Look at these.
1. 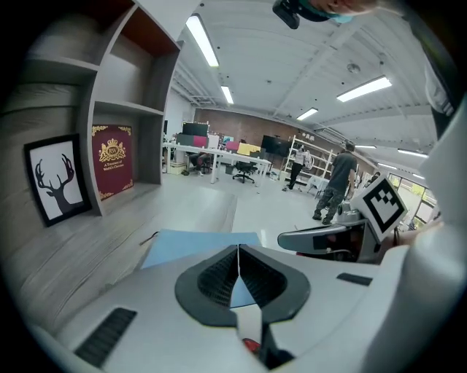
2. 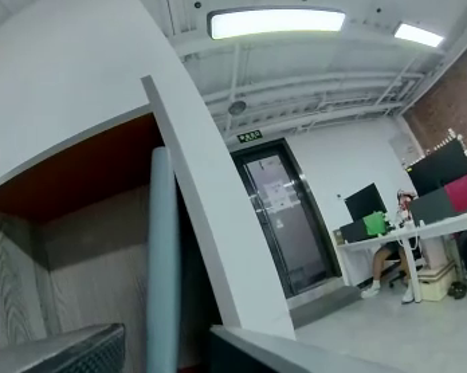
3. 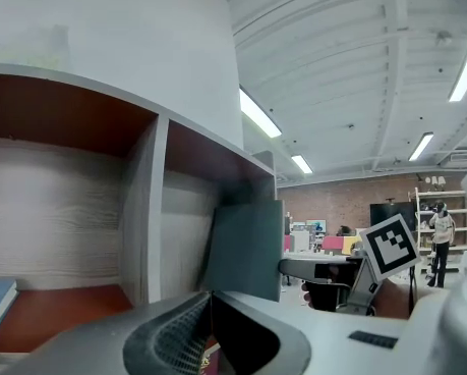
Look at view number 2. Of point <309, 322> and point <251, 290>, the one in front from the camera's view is point <251, 290>.
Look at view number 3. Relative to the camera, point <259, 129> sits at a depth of 2.84 meters.
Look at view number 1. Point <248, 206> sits 1.91 meters from the camera.
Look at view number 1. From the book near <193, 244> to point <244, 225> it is 1.32 meters.
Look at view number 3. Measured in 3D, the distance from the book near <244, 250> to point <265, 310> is 0.22 meters.
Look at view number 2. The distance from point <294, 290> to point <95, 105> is 3.15 meters.
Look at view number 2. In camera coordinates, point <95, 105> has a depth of 0.33 meters.
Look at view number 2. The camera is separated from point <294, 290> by 2.76 meters.
